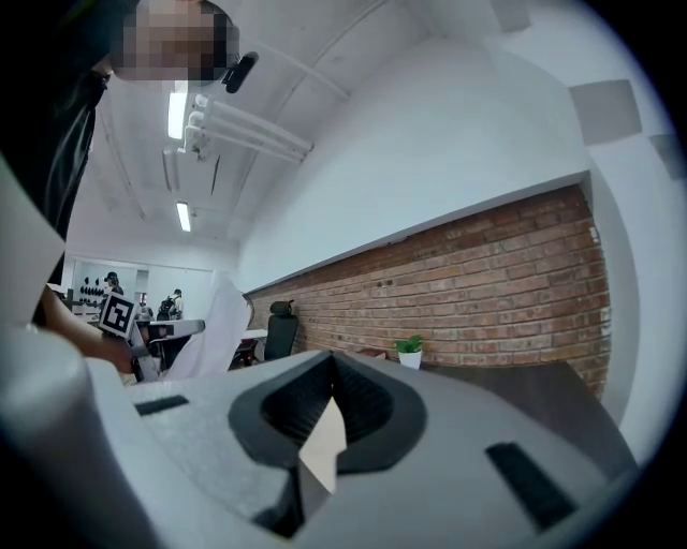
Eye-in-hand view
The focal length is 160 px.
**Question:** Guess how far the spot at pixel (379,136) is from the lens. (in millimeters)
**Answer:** 867

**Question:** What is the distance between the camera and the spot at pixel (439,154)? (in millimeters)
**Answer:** 597

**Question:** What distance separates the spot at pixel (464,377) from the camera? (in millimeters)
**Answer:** 474

